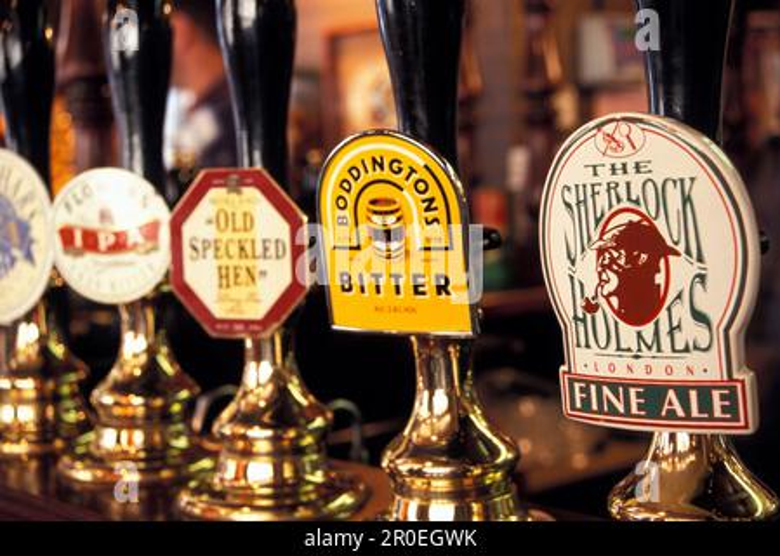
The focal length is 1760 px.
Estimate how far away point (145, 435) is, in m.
1.033
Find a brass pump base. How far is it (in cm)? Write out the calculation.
Pixel: (273, 450)
Endpoints: (271, 520), (277, 332)
Size in pixels = √((277 − 271)² + (520 − 332)²) = 188 px
Actual size ≈ 10.0 cm
Distance = focal length × actual size ÷ size in pixels = 1760 × 10.0 ÷ 188 = 93.6 cm
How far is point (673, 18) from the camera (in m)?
0.727
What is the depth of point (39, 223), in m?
1.061
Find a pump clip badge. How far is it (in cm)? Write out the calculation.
Pixel: (652, 277)
Endpoints: (627, 113), (673, 430)
Size in pixels = √((673 − 627)² + (430 − 113)²) = 320 px
Actual size ≈ 13.3 cm
Distance = focal length × actual size ÷ size in pixels = 1760 × 13.3 ÷ 320 = 73.2 cm
